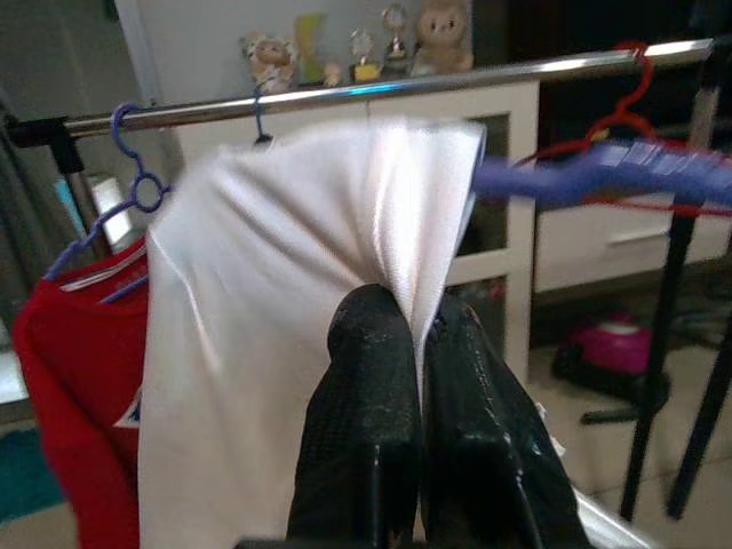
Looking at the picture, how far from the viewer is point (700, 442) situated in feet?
2.681

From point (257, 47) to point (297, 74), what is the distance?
0.360 ft

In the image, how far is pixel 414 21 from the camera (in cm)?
111.1

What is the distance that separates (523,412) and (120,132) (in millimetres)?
528

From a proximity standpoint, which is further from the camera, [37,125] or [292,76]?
[292,76]

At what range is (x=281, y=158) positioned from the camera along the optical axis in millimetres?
120

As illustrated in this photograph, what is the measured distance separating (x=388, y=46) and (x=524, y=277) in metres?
0.650

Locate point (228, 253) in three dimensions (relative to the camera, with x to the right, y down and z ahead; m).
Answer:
(-0.042, -0.007, 0.139)

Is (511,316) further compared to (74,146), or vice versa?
(511,316)

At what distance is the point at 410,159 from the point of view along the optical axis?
0.102m

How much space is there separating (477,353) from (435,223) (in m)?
0.029

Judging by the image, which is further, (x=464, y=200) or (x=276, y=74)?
(x=276, y=74)

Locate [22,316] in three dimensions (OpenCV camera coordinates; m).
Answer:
(-0.321, 0.036, 0.426)

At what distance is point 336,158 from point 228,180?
37 millimetres

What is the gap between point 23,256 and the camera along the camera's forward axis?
1000mm

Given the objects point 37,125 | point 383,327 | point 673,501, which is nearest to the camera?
point 383,327

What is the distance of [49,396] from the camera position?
436 millimetres

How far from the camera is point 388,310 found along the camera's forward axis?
0.076 meters

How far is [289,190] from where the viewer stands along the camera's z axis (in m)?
0.121

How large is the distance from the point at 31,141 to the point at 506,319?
93.6 cm

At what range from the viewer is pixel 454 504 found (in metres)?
0.062

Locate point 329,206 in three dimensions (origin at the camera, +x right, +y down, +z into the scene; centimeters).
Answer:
(-1.0, -1.7, 11.3)

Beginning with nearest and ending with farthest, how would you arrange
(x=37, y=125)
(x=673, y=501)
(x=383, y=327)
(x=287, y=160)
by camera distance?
(x=383, y=327) < (x=287, y=160) < (x=37, y=125) < (x=673, y=501)
